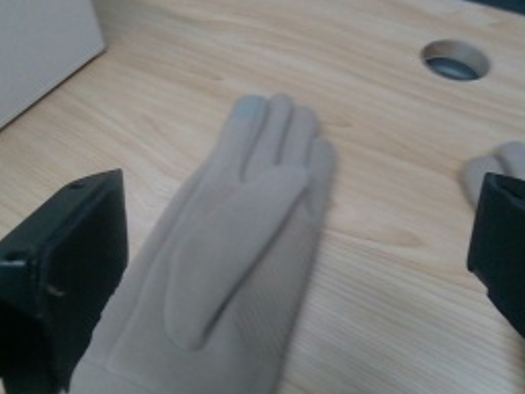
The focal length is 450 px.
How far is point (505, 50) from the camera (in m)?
0.339
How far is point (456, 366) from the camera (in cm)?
19.7
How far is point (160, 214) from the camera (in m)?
0.251
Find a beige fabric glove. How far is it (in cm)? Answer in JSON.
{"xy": [183, 358], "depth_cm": 20.0}
